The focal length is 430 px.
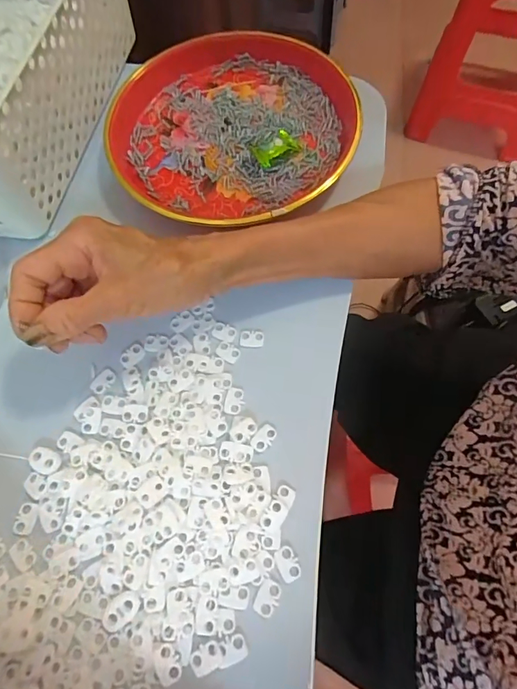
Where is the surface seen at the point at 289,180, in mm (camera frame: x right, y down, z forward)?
(27, -143, 364)

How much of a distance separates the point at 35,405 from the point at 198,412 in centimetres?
12.1

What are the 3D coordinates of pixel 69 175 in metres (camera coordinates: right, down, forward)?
(-0.171, -0.153, 0.382)

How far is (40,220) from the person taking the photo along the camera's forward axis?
1.167ft

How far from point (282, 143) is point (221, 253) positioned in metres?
0.155

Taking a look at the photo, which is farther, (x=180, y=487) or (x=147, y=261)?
(x=180, y=487)

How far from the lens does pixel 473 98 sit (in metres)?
1.226

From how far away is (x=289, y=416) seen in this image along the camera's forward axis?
1.012 feet

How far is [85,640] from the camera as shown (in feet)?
0.863

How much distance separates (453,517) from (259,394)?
19.1cm

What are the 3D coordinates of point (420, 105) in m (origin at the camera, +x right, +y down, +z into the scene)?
(0.496, -0.736, 1.261)

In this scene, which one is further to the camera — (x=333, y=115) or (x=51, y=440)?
(x=333, y=115)

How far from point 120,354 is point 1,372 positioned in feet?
0.295

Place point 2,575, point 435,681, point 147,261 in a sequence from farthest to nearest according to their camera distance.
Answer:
point 435,681 → point 2,575 → point 147,261

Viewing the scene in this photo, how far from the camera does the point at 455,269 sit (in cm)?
31.3

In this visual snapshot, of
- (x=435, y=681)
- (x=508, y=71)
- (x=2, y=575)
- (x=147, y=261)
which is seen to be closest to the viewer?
(x=147, y=261)

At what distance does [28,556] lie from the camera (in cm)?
28.3

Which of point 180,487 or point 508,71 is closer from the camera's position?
point 180,487

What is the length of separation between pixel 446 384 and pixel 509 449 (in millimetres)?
151

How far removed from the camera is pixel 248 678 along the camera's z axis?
0.830 feet

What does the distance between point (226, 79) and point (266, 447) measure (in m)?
0.359

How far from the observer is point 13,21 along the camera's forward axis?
0.383 metres

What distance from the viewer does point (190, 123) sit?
0.398 metres
